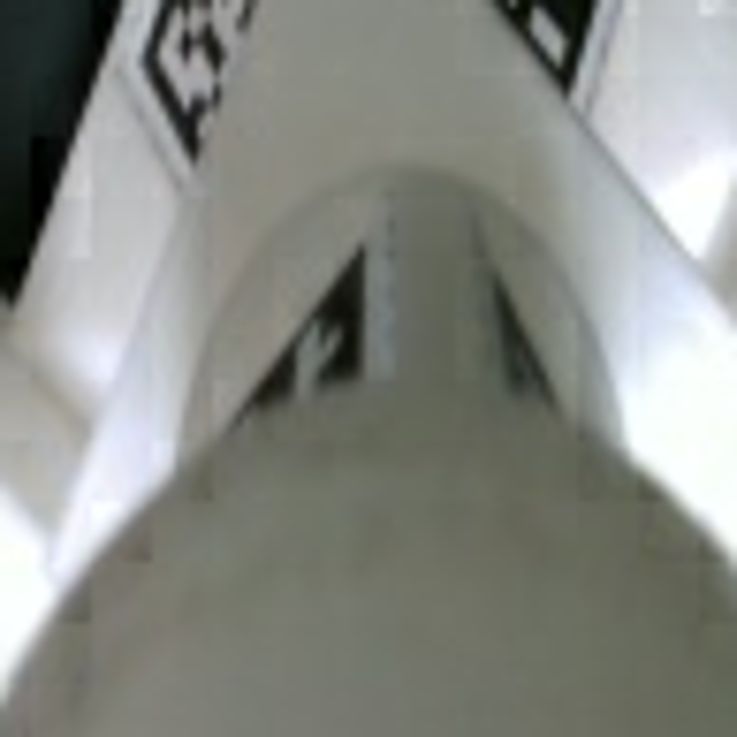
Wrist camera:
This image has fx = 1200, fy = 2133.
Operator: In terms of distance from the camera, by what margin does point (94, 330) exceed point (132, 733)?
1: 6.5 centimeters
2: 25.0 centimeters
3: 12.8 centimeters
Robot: 3
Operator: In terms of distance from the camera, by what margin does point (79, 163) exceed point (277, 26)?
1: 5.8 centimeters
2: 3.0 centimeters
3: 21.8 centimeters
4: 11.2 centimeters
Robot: 1
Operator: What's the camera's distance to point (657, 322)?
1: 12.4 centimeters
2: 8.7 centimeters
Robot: 1
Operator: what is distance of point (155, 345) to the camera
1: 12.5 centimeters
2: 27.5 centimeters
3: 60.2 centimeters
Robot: 1
